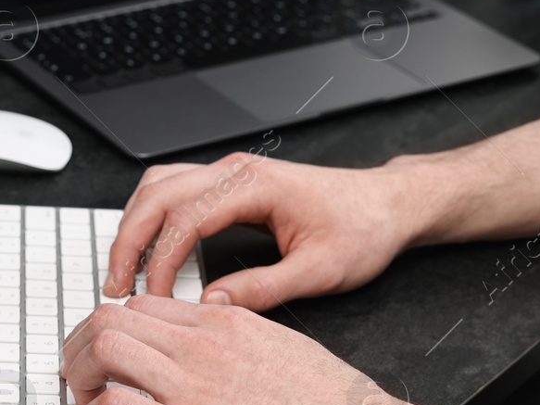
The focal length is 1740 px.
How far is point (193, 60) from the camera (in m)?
1.025
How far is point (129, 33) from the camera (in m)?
1.038
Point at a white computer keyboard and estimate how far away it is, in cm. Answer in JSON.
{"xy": [27, 363], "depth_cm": 78.9}
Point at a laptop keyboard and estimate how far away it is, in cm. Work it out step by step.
Position in the image: (219, 28)
Endpoints: (39, 61), (433, 10)
Size in pixels = sqrt((433 - 39)^2 + (61 - 10)^2) = 397 px
True size: about 24.0 cm
Depth = focal length * true size / size in pixels = 1740 * 24.0 / 397 = 105.2 cm
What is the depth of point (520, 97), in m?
1.038
